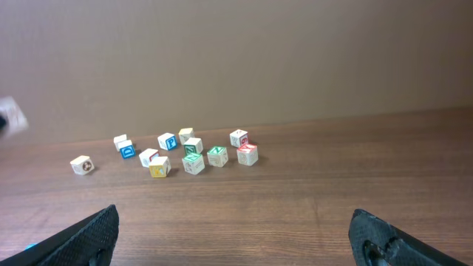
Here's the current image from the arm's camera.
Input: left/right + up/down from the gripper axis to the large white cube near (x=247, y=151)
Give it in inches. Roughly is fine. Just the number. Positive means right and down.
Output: (+1, +6)
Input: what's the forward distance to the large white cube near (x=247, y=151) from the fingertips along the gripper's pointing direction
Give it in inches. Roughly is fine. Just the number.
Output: 13
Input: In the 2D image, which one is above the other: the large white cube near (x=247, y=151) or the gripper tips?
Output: the large white cube near (x=247, y=151)
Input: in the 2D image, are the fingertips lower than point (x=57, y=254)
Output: no
